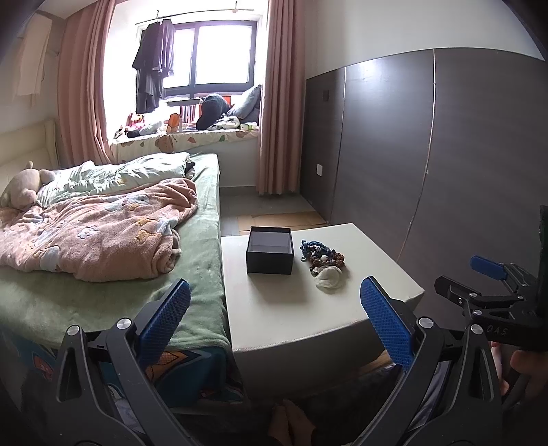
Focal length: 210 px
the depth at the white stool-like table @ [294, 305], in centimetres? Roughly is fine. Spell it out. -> forty centimetres
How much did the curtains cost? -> I can't tell the price of the curtains from a photo.
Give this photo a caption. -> A gripper reaches toward a white table holding a black box and bracelets, beside a bed in a bright room.
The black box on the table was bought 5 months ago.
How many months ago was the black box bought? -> The black box was bought 5 months ago.
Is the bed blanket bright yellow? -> No, the blanket on the bed is a pinkish colour.
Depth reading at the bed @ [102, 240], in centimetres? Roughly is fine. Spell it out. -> forty-one centimetres
